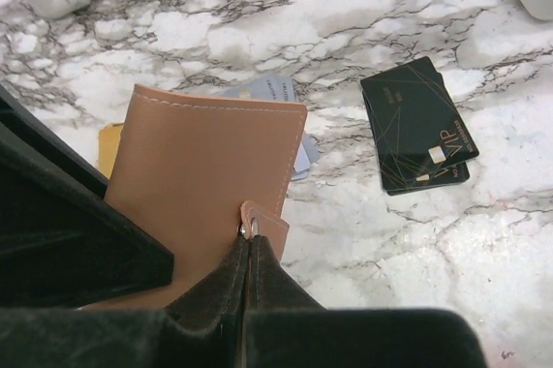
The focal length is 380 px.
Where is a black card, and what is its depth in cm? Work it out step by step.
Pixel: (422, 137)
Endpoints: (374, 137), (453, 103)
Apparent span = sqrt((453 - 374)^2 + (137 - 103)^2) = 86 px
Real span ≈ 6.0 cm
Distance = focal length * real span / apparent span = 380 * 6.0 / 86 = 26.5 cm
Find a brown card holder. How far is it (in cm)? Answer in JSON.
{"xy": [202, 166], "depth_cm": 12.5}
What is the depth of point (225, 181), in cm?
13.4
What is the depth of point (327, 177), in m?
0.275
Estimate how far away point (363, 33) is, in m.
0.300
